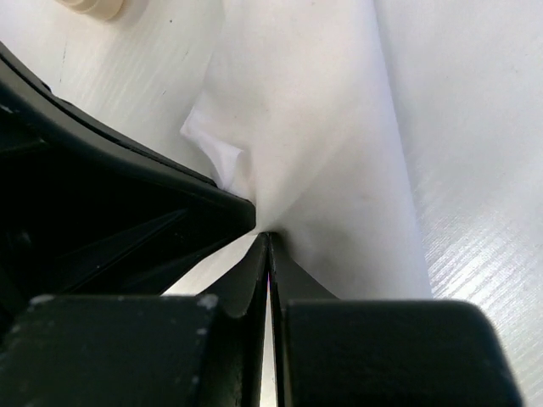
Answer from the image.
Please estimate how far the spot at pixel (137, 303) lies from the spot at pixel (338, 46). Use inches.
Approximately 6.1 inches

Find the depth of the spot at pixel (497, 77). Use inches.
Approximately 4.8 inches

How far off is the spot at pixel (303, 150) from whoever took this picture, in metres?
Approximately 0.163 metres

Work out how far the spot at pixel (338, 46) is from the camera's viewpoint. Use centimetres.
Approximately 15.5 centimetres

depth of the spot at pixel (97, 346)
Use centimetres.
Approximately 3.1 centimetres

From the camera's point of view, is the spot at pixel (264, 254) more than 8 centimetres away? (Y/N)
Y

